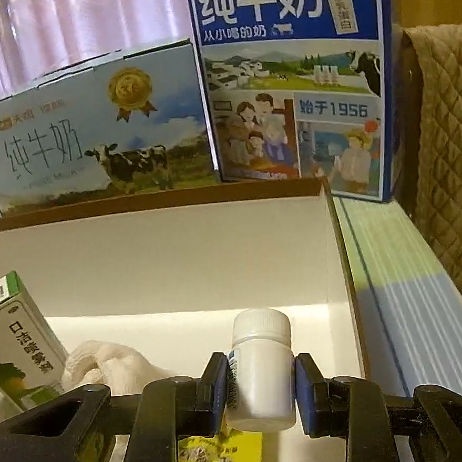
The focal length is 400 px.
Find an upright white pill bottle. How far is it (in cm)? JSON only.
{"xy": [262, 371], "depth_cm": 12.9}
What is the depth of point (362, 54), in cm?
33.6
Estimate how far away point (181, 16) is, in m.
1.07
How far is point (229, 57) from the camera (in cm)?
39.8
